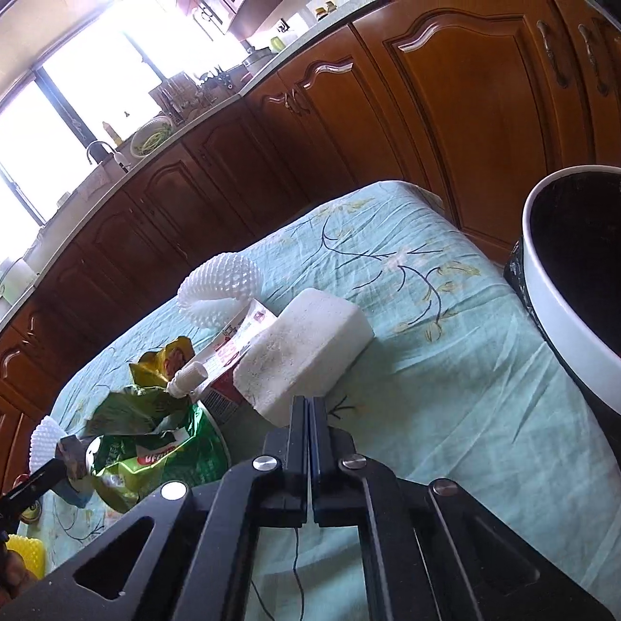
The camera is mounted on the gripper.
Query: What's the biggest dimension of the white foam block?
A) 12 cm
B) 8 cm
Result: B) 8 cm
